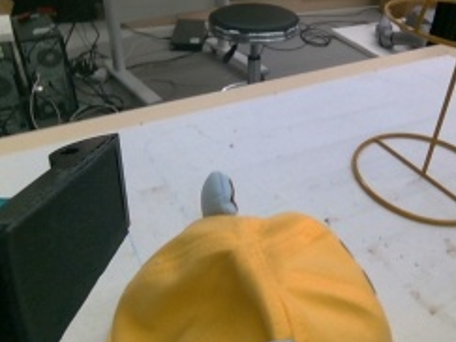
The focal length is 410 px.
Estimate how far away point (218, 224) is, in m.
0.212
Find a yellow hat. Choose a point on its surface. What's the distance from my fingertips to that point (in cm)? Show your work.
Where the fingertips would meet: at (312, 156), depth: about 11.4 cm
Yellow hat: at (254, 280), depth: about 18.3 cm
Forward = object depth - fingertip depth = 18.3 - 11.4 = 6.9 cm
Right of the fingertips: about -2.0 cm
Down from the fingertips: about 6.1 cm
Straight-line distance = sqrt(forward^2 + right^2 + down^2) = sqrt(6.9^2 + (-2.0)^2 + 6.1^2) = 9.4 cm
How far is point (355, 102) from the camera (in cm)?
60.2
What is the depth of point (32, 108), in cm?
154.7
